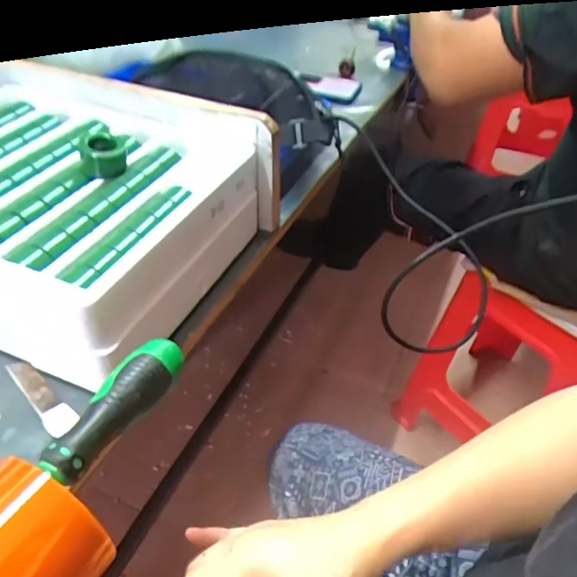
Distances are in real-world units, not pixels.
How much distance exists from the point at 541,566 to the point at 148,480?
1.025 m

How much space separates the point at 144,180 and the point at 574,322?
0.693 m

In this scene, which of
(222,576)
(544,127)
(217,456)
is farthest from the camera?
(544,127)

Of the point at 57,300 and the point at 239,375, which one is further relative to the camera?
the point at 239,375

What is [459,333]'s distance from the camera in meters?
1.084

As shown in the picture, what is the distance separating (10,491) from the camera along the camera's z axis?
27.4 centimetres

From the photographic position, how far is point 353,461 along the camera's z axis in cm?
58.3

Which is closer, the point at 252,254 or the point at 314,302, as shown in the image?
the point at 252,254

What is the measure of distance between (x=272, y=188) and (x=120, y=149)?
164 millimetres

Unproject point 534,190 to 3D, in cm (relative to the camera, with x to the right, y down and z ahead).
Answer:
(36.7, -14.6, 80.9)

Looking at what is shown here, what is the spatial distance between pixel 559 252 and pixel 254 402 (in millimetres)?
793

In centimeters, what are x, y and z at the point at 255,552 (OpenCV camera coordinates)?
(-2.2, 17.4, 35.6)

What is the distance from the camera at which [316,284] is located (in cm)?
138.0

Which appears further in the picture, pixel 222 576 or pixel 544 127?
pixel 544 127

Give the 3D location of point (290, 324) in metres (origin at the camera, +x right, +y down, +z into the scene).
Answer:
(0.006, 0.094, 1.435)

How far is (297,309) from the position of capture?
1.435 meters

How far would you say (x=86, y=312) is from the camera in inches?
14.51

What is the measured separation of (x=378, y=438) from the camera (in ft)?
4.535

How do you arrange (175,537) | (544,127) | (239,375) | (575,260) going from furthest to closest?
(544,127)
(239,375)
(175,537)
(575,260)

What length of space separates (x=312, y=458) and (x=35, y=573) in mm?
391

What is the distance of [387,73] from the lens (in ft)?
3.492

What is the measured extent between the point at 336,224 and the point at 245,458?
586mm

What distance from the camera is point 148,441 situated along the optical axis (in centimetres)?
119.1
